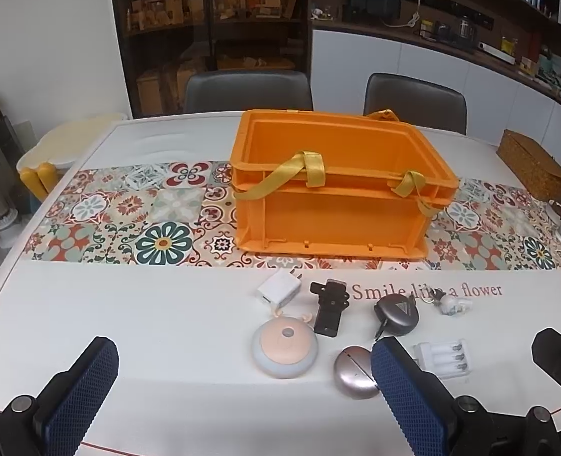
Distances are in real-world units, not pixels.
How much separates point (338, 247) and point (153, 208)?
0.323m

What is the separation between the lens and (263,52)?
151.7 cm

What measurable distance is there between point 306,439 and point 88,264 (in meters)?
0.395

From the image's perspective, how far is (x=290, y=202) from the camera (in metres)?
0.390

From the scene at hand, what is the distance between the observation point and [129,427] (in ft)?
0.800

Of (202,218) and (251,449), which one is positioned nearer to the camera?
(251,449)

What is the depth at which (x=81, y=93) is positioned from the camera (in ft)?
4.755

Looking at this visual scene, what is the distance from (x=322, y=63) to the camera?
1162 millimetres

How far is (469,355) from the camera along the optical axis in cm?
31.3

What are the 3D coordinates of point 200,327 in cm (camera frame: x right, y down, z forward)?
(-9.5, 11.9, 34.7)

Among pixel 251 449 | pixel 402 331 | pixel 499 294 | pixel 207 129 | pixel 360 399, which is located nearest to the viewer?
pixel 251 449

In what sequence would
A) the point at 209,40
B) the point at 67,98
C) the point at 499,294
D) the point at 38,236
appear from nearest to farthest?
the point at 499,294, the point at 38,236, the point at 209,40, the point at 67,98

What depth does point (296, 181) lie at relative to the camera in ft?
1.174

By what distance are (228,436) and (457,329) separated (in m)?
0.324

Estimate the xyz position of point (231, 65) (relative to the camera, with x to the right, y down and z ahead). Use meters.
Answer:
(-0.215, -0.798, 1.337)

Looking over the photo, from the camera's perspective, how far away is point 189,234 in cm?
46.6

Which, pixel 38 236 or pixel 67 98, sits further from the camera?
pixel 67 98

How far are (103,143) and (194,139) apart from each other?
0.892ft

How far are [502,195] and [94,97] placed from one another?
2002 millimetres

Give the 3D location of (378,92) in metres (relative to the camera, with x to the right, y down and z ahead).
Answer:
(0.317, -0.430, 0.869)

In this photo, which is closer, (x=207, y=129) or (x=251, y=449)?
(x=251, y=449)

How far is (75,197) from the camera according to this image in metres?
0.538

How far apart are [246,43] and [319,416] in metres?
1.821
